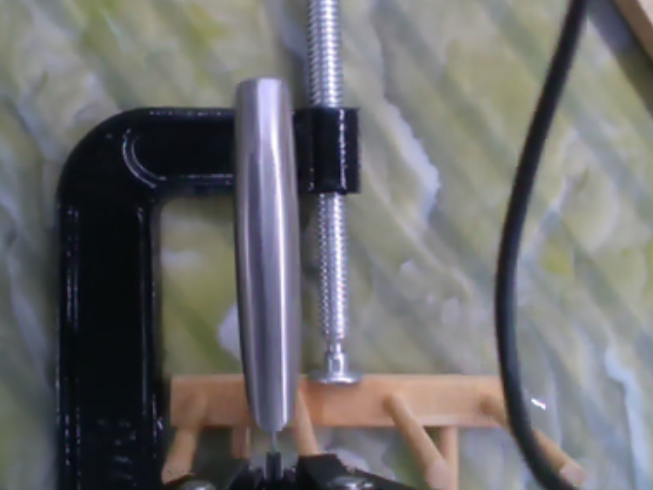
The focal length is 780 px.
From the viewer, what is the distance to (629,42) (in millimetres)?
372

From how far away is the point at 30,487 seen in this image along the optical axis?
1.163 ft

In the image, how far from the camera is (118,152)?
33.8cm

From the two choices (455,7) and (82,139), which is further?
(455,7)

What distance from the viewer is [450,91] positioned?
14.40 inches

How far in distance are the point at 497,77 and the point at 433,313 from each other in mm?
113

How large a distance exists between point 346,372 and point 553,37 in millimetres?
181

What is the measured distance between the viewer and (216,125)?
342mm

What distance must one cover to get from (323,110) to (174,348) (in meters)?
0.13

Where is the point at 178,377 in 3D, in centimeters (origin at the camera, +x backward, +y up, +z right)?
(-35.1, -6.0, -6.7)

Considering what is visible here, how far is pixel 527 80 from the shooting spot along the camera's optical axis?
369 mm

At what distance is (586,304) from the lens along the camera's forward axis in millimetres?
375

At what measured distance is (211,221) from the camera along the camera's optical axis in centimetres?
35.8

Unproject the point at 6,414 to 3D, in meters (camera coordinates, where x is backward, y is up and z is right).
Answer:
(-0.352, -0.077, -0.146)

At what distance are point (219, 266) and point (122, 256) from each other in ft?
0.15

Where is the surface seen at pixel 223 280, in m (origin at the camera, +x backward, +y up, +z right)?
(-0.360, -0.016, -0.048)

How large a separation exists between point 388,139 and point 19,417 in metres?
0.21

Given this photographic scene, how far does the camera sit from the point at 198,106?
35.5cm

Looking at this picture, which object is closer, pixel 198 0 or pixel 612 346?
pixel 198 0

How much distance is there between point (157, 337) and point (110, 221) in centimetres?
5.6
